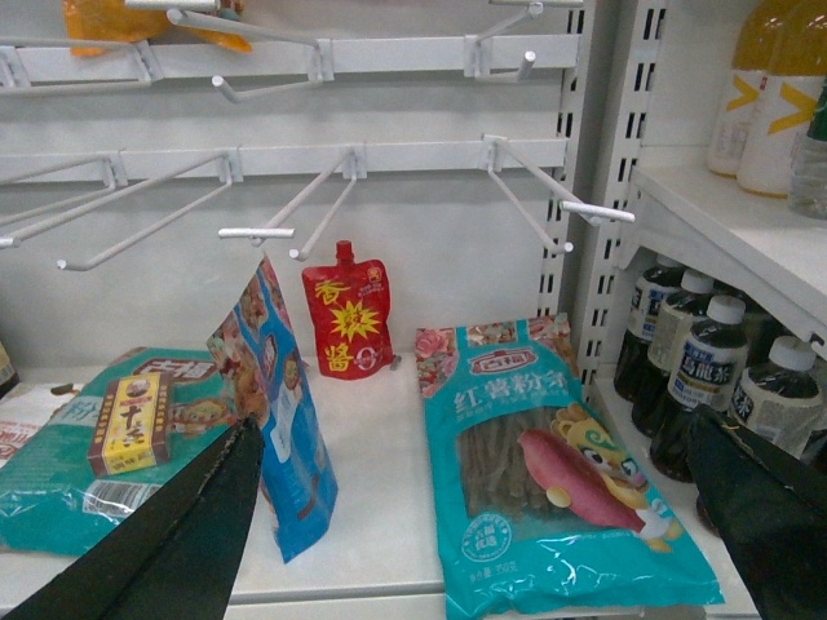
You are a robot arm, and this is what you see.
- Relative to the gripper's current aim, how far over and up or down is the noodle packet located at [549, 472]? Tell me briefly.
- Shift it 0.103 m right and 0.272 m down.
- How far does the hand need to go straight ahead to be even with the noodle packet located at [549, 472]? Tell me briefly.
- 0.244 m more.
